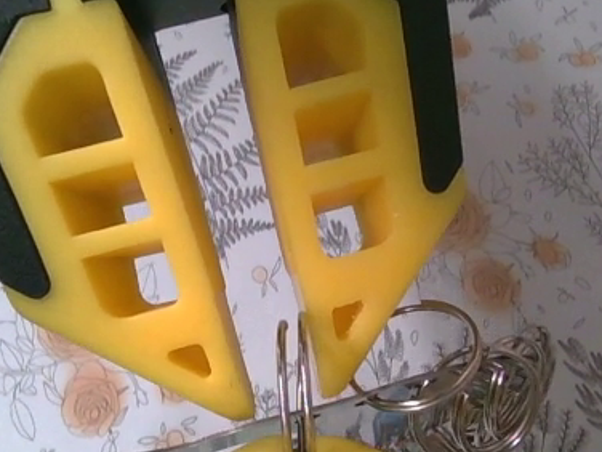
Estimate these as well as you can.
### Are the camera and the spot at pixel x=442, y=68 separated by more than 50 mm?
yep

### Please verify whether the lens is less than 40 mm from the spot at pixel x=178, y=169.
nope

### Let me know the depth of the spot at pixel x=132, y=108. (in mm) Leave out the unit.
80

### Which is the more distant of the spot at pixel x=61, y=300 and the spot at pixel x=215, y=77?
spot at pixel x=215, y=77

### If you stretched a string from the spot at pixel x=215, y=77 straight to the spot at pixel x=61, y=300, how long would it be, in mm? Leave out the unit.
297

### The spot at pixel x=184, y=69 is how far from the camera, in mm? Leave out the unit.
366

